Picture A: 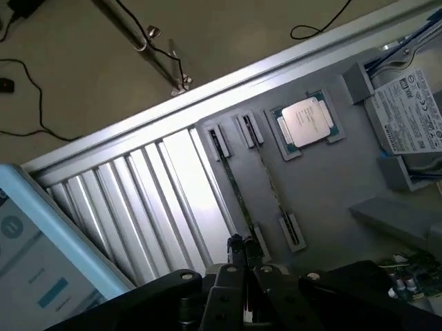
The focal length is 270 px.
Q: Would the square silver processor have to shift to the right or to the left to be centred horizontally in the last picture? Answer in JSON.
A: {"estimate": "left"}
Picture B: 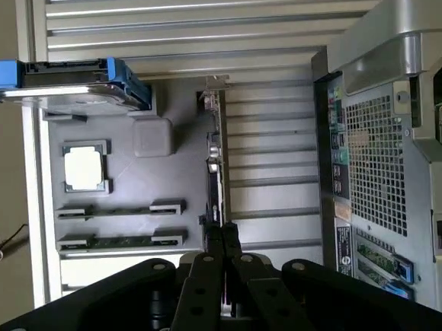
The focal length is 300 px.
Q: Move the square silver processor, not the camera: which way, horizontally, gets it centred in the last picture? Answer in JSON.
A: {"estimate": "right"}
